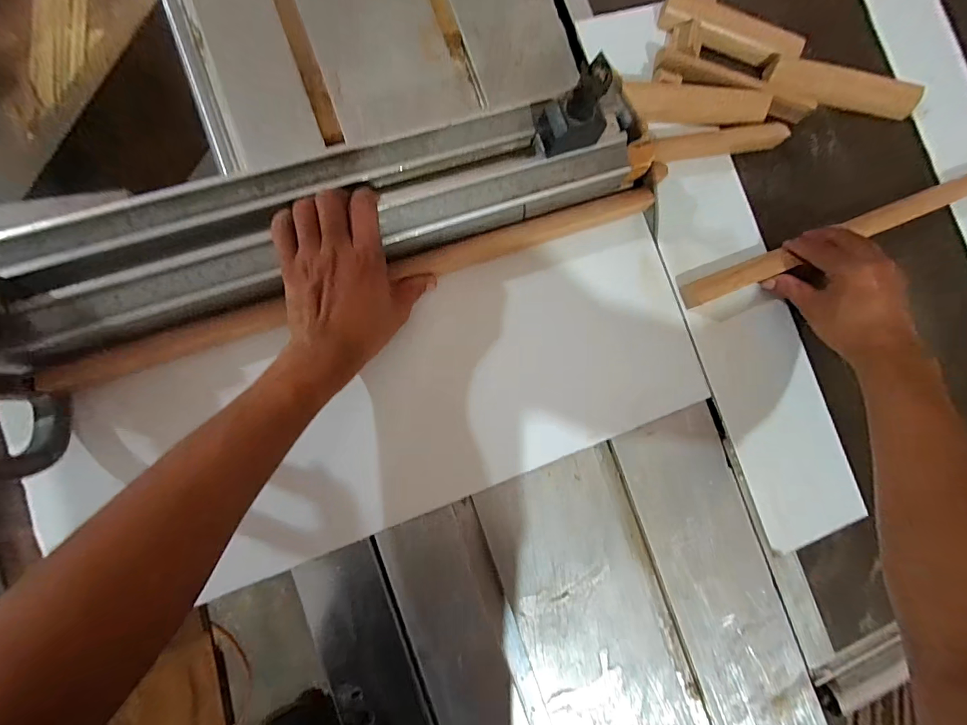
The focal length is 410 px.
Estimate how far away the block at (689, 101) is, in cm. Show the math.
Edges: (627, 99), (771, 106)
Real span ≈ 15.5 cm
Span in pixels = √((771 − 627)² + (106 − 99)²) = 144 px
Depth = focal length × real span / span in pixels = 410 × 15.5 / 144 = 44.1 cm
